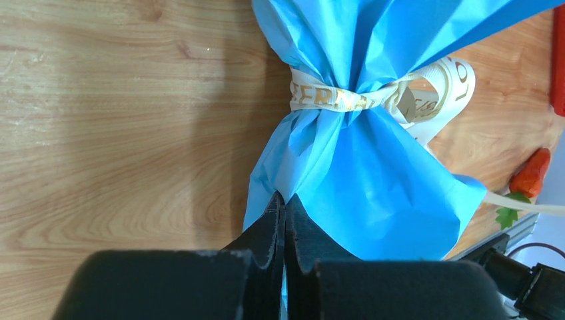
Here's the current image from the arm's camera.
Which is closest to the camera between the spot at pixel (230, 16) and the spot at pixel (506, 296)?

The spot at pixel (230, 16)

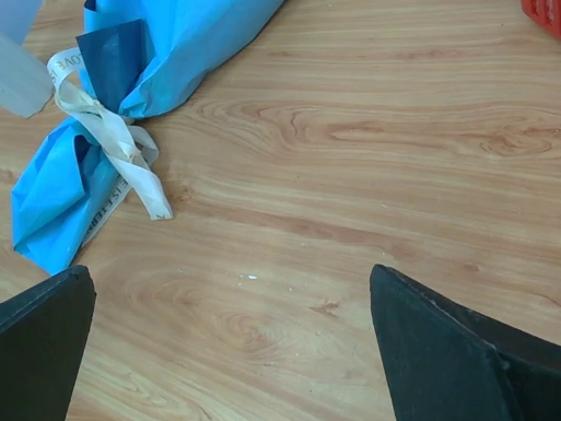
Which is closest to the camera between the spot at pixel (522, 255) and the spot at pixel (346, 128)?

The spot at pixel (522, 255)

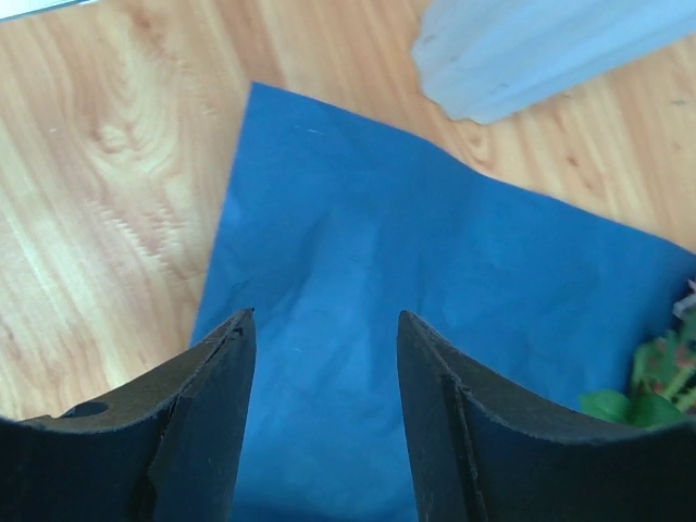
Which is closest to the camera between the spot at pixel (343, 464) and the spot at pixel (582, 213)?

The spot at pixel (343, 464)

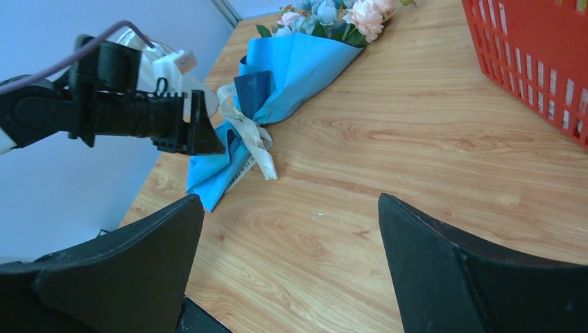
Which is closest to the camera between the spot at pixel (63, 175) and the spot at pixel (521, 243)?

The spot at pixel (521, 243)

